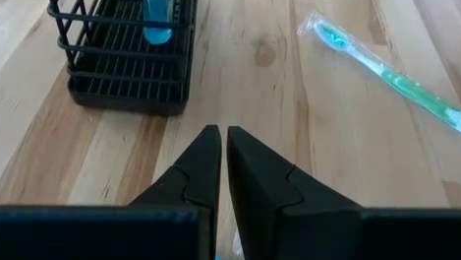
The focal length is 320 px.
In the left-right direction, the toothbrush at 452,115 is displaced from the claw by 18 centimetres to the right.
The gripper's remaining advance to be level with the toothbrush at 452,115 is 11 centimetres.
